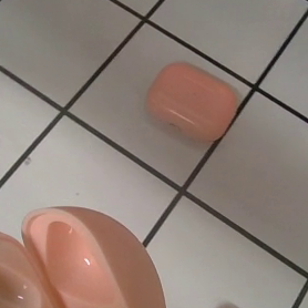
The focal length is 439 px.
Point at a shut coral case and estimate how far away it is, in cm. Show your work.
Pixel: (193, 101)
Opposite edges: (153, 81), (231, 124)
Apparent span = sqrt((231 - 153)^2 + (124 - 81)^2) = 89 px
Physical span ≈ 6.0 cm
Distance from the camera = focal length * physical span / apparent span = 439 * 6.0 / 89 = 29.6 cm
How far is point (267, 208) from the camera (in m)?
0.294
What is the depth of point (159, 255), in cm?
27.8
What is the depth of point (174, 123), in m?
0.296
